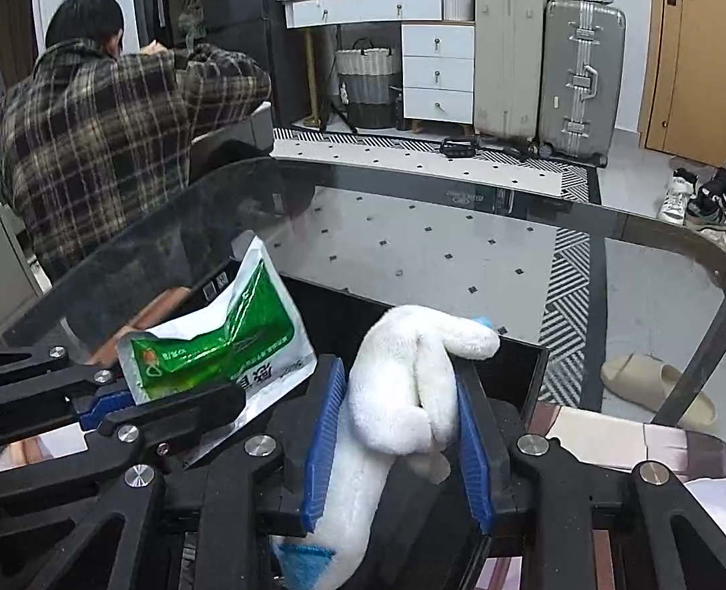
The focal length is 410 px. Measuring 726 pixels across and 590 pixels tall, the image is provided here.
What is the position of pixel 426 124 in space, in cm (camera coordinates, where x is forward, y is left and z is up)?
(187.7, -30.3, 83.7)

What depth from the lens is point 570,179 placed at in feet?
4.759

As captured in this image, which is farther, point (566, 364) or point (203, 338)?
point (566, 364)

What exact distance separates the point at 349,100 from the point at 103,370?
2.152m

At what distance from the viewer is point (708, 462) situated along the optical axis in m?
0.156

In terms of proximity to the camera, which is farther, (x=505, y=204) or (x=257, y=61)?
(x=257, y=61)

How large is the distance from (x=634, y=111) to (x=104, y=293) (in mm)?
2339

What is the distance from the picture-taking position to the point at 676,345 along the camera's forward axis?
9.20 inches

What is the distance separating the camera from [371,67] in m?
1.792

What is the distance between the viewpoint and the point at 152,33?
2139 mm

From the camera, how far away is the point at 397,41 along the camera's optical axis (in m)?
1.802

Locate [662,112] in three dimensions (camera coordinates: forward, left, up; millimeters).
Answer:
(1565, -1566, 945)

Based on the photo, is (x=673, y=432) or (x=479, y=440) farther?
(x=673, y=432)

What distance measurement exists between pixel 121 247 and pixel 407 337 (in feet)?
1.345

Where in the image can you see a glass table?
(509, 241)

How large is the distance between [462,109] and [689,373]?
176.3 cm

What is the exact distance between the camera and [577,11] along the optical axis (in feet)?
3.811

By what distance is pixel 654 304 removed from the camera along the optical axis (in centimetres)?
27.2

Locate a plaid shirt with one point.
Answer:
(109, 141)
